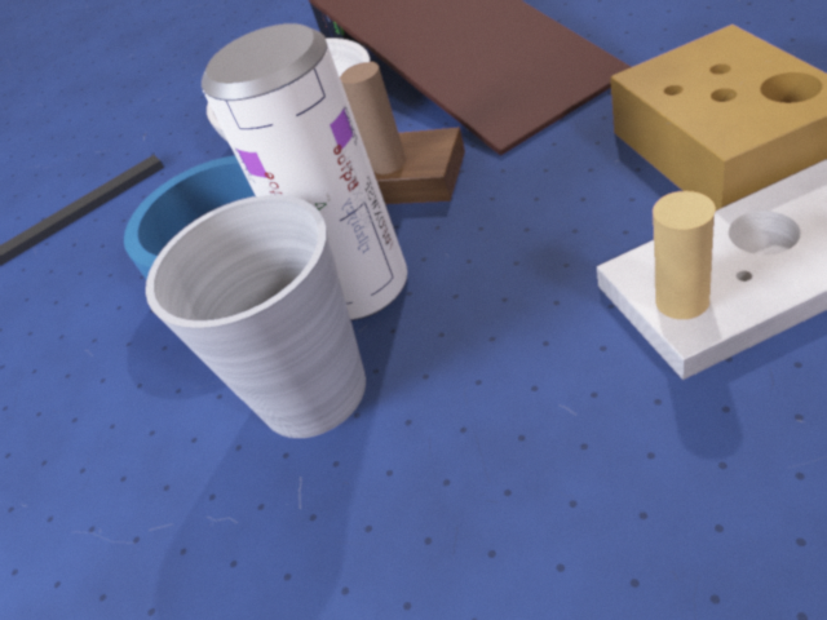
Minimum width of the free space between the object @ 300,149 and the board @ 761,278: 9.5 cm
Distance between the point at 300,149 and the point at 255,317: 7.6 cm
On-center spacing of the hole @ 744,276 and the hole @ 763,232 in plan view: 2.9 cm
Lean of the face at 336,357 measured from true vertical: 7 degrees
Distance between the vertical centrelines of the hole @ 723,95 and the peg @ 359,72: 17.9 cm
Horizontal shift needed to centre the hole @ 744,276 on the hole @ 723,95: 10.2 cm
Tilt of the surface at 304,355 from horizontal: 83 degrees
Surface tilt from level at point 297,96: 90 degrees
